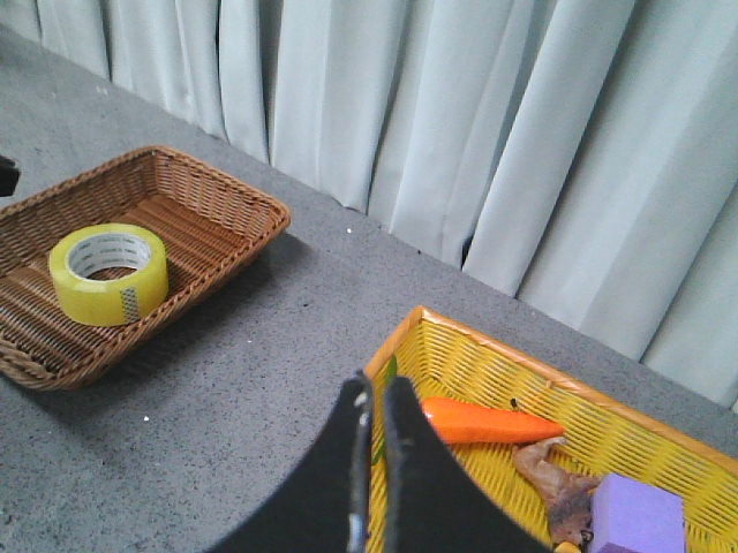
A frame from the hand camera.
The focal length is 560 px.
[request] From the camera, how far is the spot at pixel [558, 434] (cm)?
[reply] Somewhere near 53.4cm.
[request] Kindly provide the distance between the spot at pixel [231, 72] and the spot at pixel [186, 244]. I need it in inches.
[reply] I'd say 10.7in.
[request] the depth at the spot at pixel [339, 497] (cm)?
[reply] The camera is 7.2cm from the spot at pixel [339, 497].
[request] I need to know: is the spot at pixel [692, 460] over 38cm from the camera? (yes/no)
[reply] yes
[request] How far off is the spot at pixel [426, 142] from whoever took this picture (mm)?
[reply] Maybe 655mm.
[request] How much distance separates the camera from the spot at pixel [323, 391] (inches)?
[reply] Its depth is about 22.6in.
